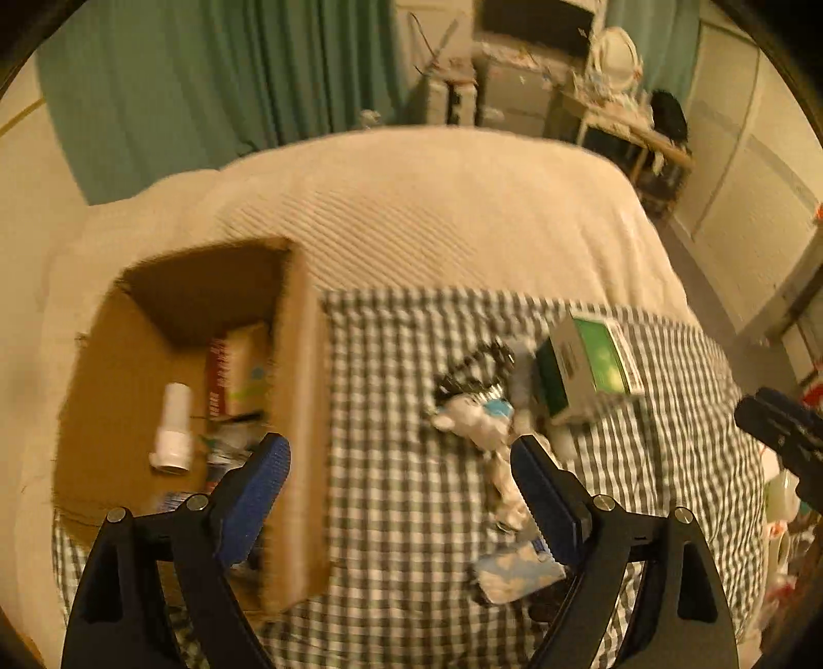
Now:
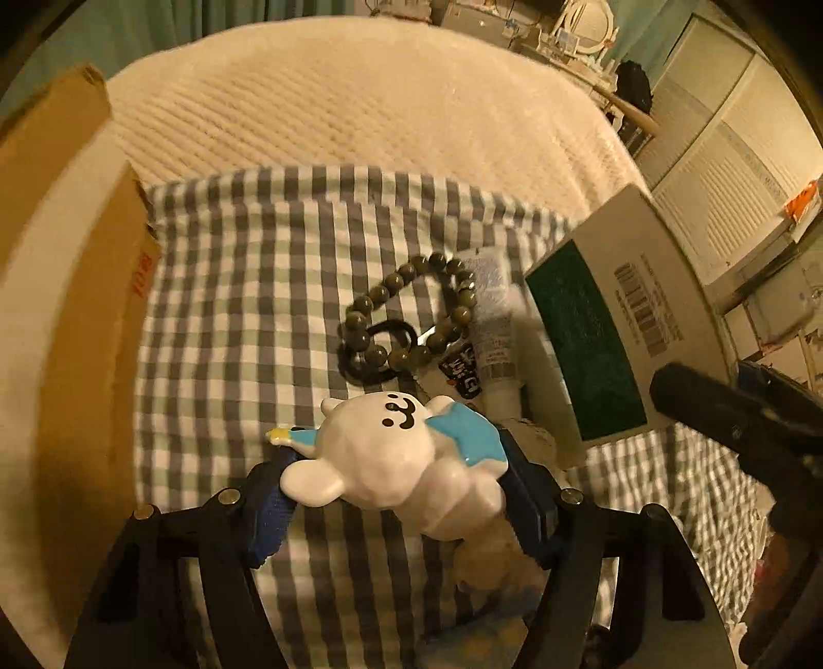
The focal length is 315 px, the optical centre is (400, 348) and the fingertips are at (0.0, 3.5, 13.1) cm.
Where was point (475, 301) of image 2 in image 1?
[513, 368]
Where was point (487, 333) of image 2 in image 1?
[518, 386]
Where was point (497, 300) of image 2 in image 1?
[525, 367]
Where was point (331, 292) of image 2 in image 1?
[434, 365]
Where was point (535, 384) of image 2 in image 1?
[546, 414]
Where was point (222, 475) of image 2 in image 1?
[379, 460]
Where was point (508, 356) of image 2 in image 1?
[531, 398]
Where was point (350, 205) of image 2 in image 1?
[441, 313]
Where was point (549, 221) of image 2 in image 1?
[565, 309]
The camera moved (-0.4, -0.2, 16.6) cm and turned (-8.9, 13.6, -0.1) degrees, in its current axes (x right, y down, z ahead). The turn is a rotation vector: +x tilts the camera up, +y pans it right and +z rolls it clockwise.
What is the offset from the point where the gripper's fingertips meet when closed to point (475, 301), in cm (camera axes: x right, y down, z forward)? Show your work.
Same point in image 1: (513, 368)
Lens distortion: too large to triangulate
Depth by eye ≈ 19.4 cm
Right of the camera = (x - centre x) * depth / focal length = (475 - 400) * 19.4 / 315 = 4.6 cm
Down from the camera = (y - centre y) * depth / focal length = (301 - 348) * 19.4 / 315 = -2.9 cm
Offset = (right, down, depth) - fingertips = (4.6, -2.9, 19.4) - (0.0, 3.5, 13.1) = (4.6, -6.4, 6.3) cm
Between the fingers? no
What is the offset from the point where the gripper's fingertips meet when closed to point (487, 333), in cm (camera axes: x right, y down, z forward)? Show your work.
Same point in image 1: (518, 386)
Lens distortion: too large to triangulate
Depth by eye ≈ 18.7 cm
Right of the camera = (x - centre x) * depth / focal length = (487 - 400) * 18.7 / 315 = 5.2 cm
Down from the camera = (y - centre y) * depth / focal length = (333 - 348) * 18.7 / 315 = -0.9 cm
Offset = (right, down, depth) - fingertips = (5.2, -0.9, 18.7) - (0.0, 3.5, 13.1) = (5.2, -4.4, 5.6) cm
Between the fingers? no
